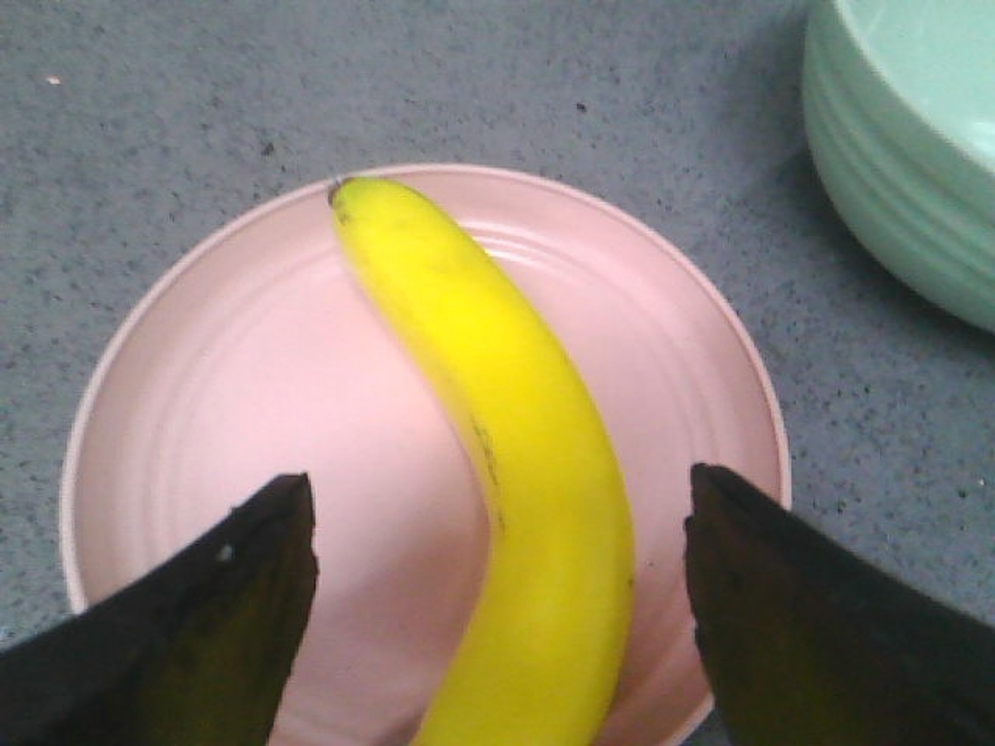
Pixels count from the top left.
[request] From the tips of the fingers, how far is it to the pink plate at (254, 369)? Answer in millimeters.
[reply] 148 millimetres
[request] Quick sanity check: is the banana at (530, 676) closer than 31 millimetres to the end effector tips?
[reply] No
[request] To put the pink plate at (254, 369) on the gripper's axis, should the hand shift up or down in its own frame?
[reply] Down
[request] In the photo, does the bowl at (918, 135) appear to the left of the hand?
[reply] No
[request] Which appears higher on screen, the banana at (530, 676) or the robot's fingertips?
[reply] The robot's fingertips
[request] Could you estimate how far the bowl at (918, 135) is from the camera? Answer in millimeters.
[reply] 192 millimetres
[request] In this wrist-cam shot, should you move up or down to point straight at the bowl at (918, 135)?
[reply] Up
